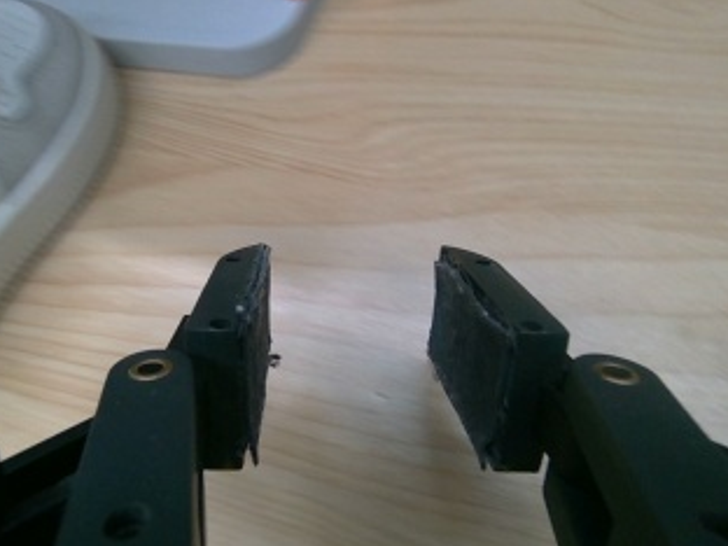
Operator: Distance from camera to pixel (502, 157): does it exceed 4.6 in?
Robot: yes
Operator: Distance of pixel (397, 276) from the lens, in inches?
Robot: Pixel (397, 276) lies at roughly 5.4 in from the camera.
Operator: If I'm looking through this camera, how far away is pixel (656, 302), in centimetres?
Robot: The z-distance from the camera to pixel (656, 302) is 13.1 cm.
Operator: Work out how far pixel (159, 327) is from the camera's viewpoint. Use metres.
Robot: The distance from the camera to pixel (159, 327) is 0.132 m.
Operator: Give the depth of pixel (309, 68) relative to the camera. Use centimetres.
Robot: The z-distance from the camera to pixel (309, 68) is 17.9 cm.
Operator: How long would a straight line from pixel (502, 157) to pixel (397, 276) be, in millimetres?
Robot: The real-world distance between pixel (502, 157) and pixel (397, 276) is approximately 51 mm.
